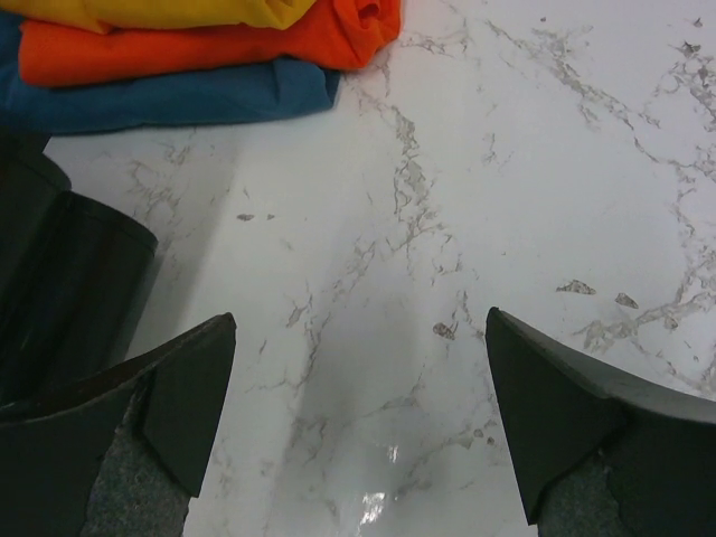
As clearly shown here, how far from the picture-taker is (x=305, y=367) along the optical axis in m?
0.206

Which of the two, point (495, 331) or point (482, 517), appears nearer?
point (495, 331)

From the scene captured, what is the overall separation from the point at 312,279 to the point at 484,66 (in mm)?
160

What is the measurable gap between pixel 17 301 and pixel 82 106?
0.160m

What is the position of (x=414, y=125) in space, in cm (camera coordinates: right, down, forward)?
(2.8, -8.1, 24.8)

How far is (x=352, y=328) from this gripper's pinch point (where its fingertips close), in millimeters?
61

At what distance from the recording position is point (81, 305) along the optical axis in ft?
0.629

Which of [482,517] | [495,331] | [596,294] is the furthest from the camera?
[596,294]

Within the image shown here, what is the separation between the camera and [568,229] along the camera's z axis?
8.13 inches

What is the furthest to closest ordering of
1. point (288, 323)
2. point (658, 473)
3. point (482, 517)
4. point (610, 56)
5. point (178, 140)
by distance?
point (178, 140), point (610, 56), point (288, 323), point (482, 517), point (658, 473)

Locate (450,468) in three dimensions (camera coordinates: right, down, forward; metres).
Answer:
(0.035, 0.081, 0.178)

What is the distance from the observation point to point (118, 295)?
20.8 centimetres

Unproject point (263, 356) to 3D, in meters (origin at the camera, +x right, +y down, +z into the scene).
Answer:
(-0.049, 0.042, 0.213)

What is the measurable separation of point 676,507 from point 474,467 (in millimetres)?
123

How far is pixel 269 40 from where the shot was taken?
23.9 centimetres

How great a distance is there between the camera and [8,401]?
6.67 inches

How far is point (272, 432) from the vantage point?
19.8 centimetres

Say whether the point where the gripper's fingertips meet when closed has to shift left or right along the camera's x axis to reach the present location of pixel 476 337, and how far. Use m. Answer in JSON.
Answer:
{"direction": "right", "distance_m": 0.051}

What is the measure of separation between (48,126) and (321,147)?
0.188 meters

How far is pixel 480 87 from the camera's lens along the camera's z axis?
0.249 meters

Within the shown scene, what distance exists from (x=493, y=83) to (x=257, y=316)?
184 millimetres

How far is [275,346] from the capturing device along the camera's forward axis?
0.700 feet

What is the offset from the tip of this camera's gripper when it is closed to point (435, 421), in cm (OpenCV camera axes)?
(3.2, 4.6, 3.7)

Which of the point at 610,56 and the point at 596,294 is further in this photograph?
the point at 610,56

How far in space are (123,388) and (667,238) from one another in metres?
0.217

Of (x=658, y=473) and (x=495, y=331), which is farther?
(x=495, y=331)

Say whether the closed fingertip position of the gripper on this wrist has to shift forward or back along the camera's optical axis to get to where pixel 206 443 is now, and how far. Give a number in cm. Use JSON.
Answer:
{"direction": "back", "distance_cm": 2.7}
